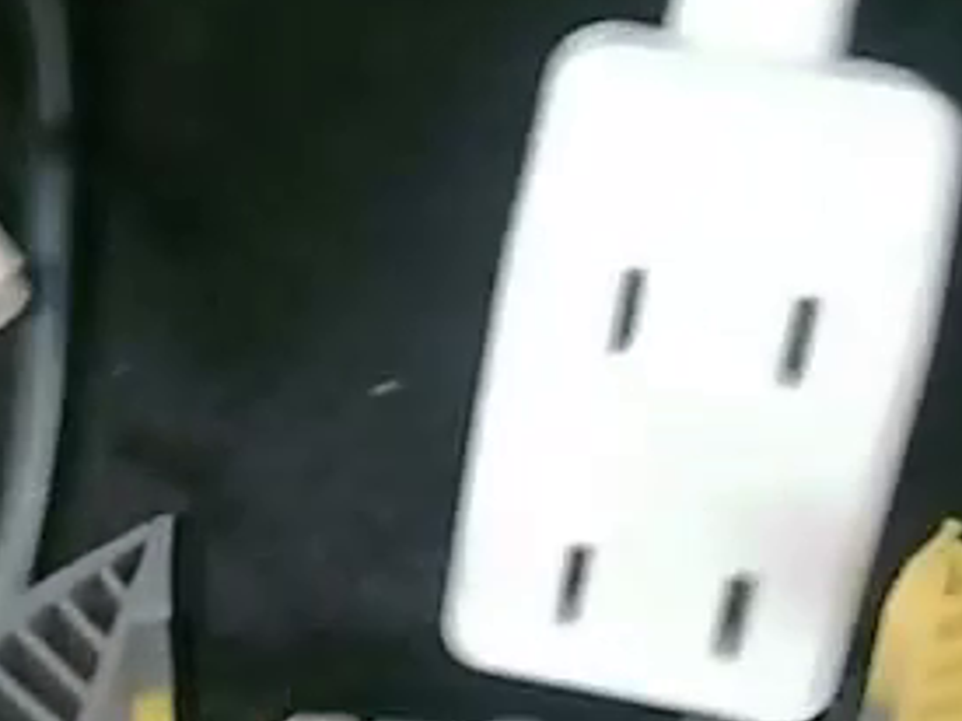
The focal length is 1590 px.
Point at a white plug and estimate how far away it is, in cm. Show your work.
Position in the image: (736, 218)
Edges: (503, 281), (925, 366)
Span in the image = sqrt((925 - 503)^2 + (366 - 281)^2) = 430 px
Physical span ≈ 3.1 cm
Distance = focal length * physical span / span in the image = 1590 * 3.1 / 430 = 11.5 cm
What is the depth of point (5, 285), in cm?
12.7
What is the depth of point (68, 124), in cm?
13.8
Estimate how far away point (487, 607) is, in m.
0.12
